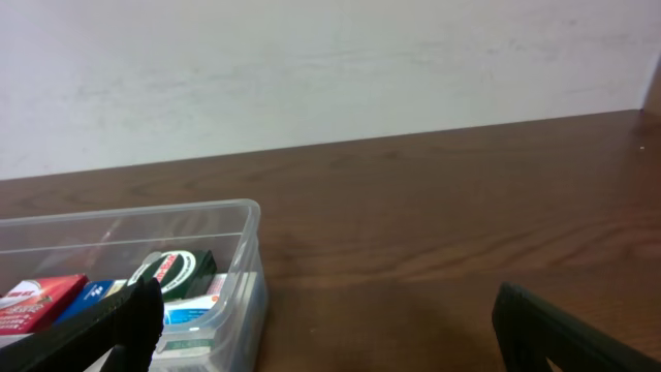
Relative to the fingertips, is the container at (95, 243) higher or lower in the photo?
higher
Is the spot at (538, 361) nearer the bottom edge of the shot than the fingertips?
yes
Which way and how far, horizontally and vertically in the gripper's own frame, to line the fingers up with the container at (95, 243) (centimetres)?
left by 22.2; down by 11.1
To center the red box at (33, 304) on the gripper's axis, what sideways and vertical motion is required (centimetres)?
left by 25.8; down by 14.5
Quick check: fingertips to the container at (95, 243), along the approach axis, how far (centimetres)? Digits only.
19.0
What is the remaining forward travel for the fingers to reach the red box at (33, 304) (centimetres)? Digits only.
14.7
